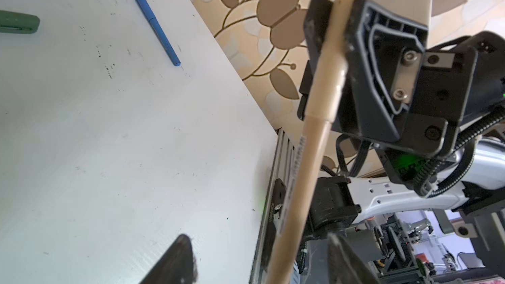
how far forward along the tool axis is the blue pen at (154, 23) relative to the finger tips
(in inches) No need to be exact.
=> about 14 in
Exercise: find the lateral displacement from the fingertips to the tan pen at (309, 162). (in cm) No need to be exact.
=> 2 cm right
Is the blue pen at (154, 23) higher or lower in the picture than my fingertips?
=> higher
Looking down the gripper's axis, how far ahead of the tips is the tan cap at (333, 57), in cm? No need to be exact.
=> about 3 cm
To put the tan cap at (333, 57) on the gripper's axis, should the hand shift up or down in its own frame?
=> up
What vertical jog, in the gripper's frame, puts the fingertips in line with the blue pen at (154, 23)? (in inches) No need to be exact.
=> 2 in up
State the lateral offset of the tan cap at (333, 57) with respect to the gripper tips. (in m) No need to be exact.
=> 0.03 m right
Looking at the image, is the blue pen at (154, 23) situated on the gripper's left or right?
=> left
